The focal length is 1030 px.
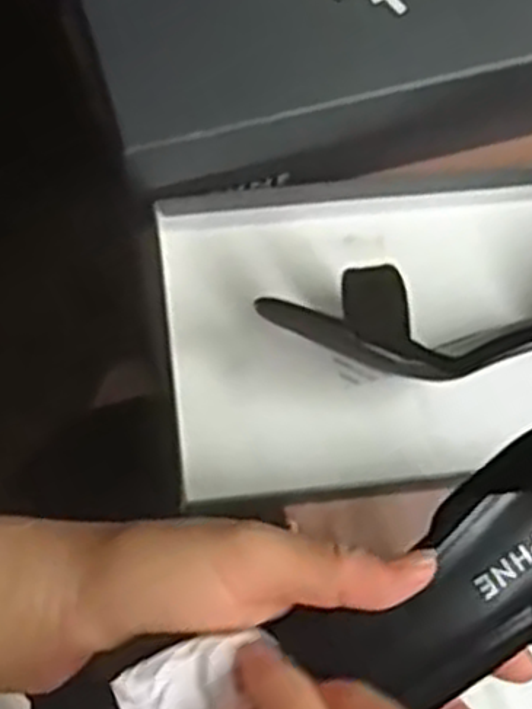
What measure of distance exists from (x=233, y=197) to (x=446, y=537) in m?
0.275

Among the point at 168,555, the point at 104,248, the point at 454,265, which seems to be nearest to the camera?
the point at 168,555

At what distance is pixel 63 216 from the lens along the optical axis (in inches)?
51.18

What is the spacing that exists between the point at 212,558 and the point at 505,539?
92 millimetres

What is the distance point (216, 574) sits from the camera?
12.34 inches

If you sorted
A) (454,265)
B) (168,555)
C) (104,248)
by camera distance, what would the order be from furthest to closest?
(104,248) → (454,265) → (168,555)

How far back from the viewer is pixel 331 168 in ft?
1.840

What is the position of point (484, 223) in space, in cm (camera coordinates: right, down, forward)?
(12.3, -7.4, 58.5)

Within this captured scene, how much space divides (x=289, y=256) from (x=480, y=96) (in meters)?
0.132

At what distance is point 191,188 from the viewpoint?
20.98 inches

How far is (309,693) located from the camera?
29.0 cm

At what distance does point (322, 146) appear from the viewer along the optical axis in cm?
54.1

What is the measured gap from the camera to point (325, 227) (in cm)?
56.9

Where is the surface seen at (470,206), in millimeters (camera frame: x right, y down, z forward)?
(114, -83, 578)

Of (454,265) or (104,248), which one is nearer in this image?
(454,265)

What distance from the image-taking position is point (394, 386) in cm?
54.8

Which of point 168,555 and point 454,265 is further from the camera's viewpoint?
point 454,265

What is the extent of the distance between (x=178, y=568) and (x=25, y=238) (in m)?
1.047

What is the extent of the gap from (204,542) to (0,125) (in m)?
1.083

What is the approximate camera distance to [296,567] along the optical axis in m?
0.311

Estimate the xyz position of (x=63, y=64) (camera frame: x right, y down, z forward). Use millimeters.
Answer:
(-252, -360, 1274)

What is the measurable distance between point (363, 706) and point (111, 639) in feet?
0.260
